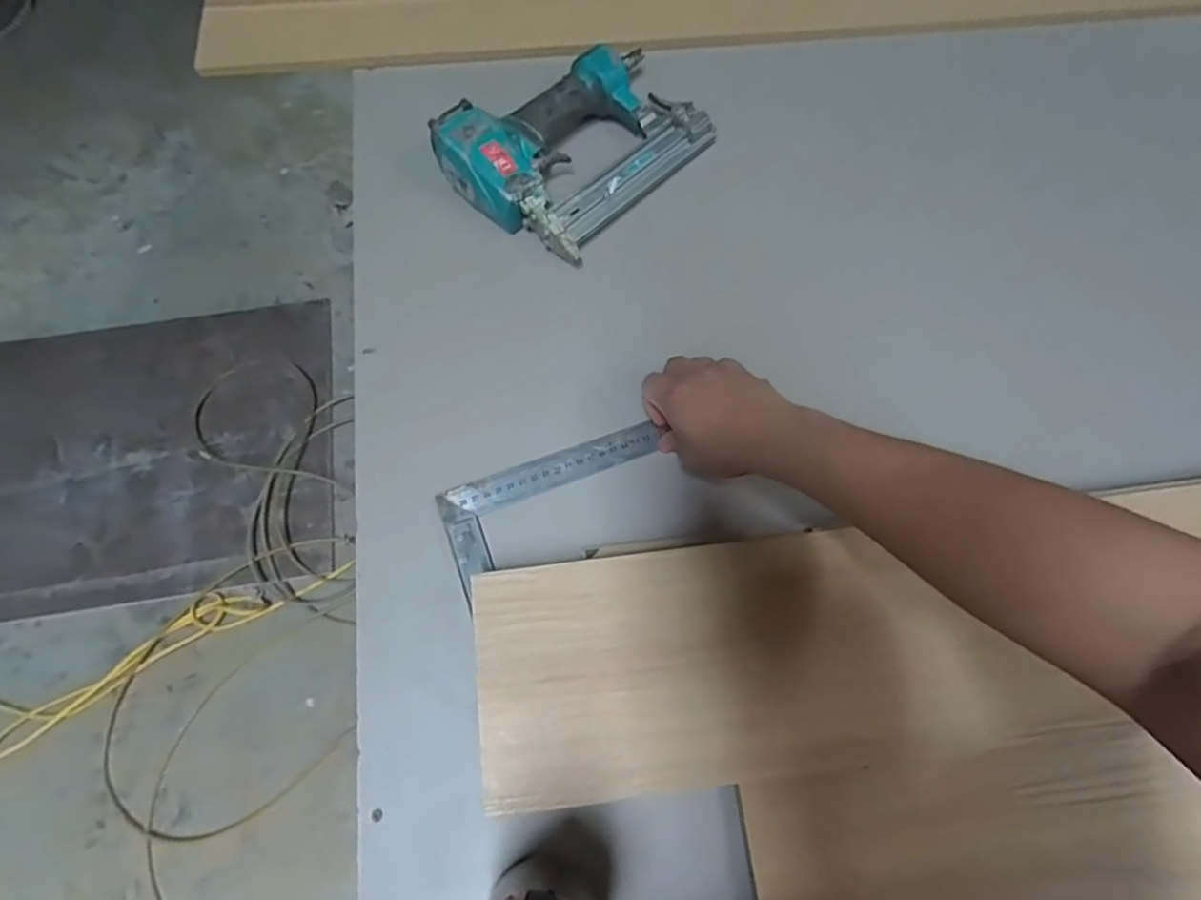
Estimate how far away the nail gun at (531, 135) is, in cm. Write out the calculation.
Edges: (473, 207), (641, 51)
Actual span: about 21.3 cm
Apparent span = sqrt((641 - 473)^2 + (207 - 51)^2) = 229 px
Focal length: about 610 px
Depth = focal length * actual span / apparent span = 610 * 21.3 / 229 = 56.7 cm
